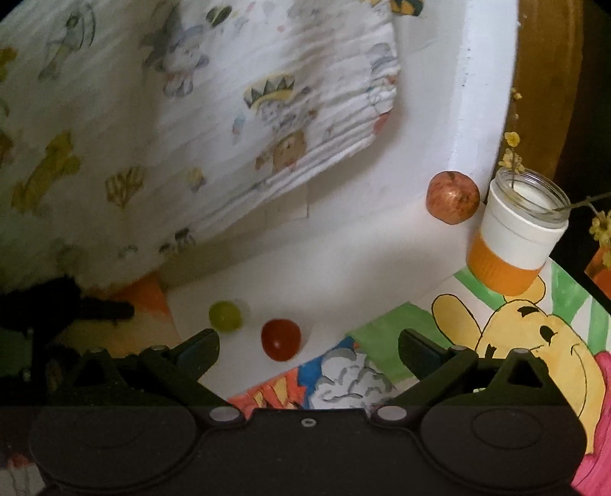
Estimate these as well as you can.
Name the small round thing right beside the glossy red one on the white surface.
a small green ball-like fruit
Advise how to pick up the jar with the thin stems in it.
Grip it gently around its sides and keep it upright, avoiding the stems.
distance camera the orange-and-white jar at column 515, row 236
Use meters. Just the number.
0.192
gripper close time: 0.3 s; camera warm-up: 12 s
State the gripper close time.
0.3 s
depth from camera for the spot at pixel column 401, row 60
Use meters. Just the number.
0.216
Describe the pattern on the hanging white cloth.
faded cartoon characters and animals
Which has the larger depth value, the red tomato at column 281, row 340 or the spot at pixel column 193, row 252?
spot at pixel column 193, row 252
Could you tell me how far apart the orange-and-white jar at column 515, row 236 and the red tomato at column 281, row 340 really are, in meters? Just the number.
0.206
